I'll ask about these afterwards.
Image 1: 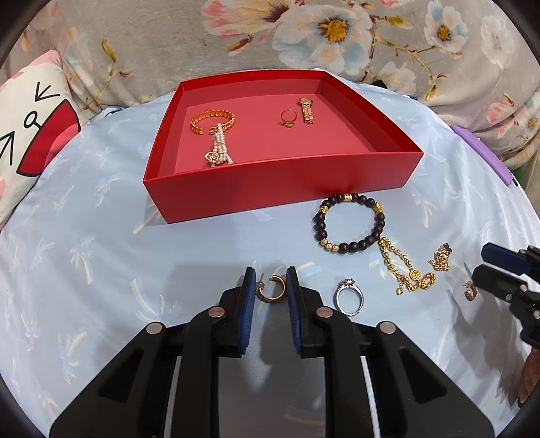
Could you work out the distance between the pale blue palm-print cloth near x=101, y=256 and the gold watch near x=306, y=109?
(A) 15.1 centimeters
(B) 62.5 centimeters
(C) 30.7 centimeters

C

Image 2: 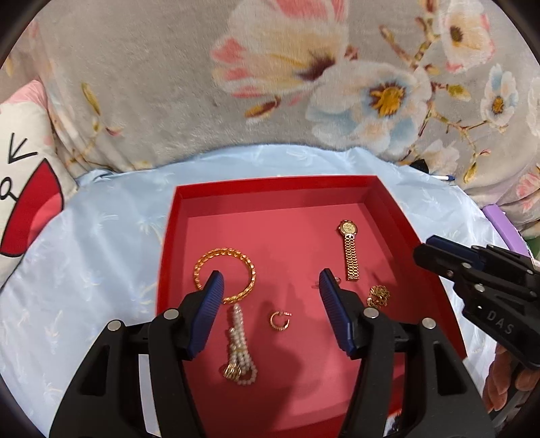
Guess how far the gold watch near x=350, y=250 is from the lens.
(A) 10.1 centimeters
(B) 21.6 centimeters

B

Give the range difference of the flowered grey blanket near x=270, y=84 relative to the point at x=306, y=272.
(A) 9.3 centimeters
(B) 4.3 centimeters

B

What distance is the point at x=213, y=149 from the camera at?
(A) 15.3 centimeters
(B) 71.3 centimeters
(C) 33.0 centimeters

C

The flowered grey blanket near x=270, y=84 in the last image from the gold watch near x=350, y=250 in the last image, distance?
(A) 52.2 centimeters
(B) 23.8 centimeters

B

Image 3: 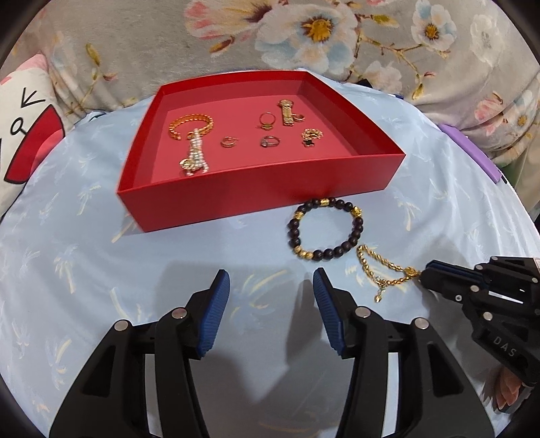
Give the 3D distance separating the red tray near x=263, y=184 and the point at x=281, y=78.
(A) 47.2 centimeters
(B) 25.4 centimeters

B

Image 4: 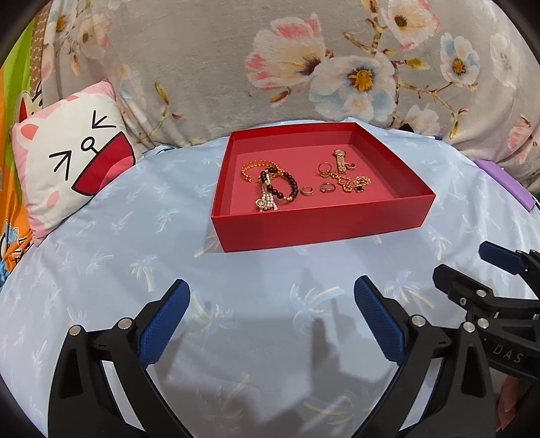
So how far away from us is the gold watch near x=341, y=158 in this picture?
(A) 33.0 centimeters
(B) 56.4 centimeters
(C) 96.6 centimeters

A

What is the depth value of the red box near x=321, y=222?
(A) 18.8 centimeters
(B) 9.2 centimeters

A

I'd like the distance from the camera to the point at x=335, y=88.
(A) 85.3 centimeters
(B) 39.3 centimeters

B

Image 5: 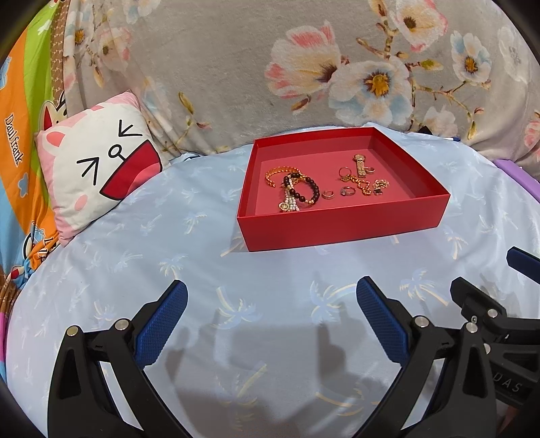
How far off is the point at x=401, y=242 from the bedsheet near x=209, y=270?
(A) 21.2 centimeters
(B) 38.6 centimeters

A

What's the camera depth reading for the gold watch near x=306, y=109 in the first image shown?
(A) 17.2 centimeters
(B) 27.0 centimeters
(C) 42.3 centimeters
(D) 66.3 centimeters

B

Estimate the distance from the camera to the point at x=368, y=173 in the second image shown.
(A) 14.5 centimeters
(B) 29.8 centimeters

B

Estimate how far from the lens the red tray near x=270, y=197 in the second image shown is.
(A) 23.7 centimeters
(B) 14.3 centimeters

A

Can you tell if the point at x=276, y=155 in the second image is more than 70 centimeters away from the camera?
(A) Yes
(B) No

B

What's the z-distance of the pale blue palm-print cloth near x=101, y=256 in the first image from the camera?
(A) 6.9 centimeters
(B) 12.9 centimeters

B

